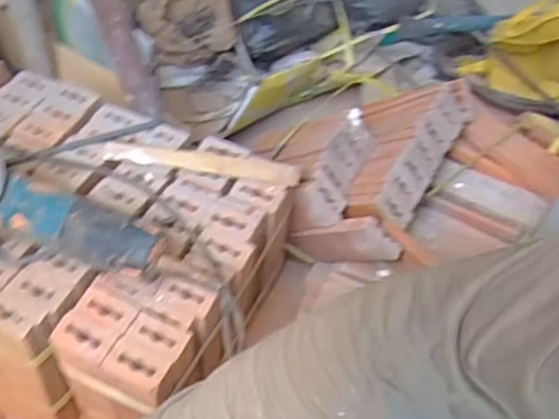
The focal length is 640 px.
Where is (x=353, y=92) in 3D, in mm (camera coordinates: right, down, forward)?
(129, -206, 1180)

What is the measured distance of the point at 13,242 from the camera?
67.5 cm

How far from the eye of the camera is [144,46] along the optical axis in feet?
2.948

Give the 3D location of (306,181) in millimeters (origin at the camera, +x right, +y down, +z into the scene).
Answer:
(32, -34, 822)

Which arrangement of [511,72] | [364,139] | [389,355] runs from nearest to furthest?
[389,355]
[364,139]
[511,72]

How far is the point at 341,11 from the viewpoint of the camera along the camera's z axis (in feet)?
4.139

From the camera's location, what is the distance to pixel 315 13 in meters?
1.248

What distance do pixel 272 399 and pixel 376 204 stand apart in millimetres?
444

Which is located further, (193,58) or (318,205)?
(193,58)

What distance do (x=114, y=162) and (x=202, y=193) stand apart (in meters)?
0.115

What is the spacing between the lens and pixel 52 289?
65.1cm

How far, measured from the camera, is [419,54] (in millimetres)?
1342

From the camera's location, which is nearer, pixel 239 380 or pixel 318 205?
pixel 239 380

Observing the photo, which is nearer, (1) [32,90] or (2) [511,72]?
(1) [32,90]

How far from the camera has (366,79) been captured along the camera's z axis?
1136 millimetres

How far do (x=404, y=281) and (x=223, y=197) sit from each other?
1.292 ft

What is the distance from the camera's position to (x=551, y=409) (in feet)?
1.161

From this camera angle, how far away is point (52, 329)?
63.7cm

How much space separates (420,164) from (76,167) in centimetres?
46.0

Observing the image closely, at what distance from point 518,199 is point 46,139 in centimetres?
66.4

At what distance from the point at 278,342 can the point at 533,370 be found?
16.4cm

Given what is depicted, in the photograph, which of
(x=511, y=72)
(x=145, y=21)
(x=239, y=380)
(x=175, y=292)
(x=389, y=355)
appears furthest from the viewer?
(x=145, y=21)

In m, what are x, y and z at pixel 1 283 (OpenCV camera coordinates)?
(-0.296, 0.078, 0.649)
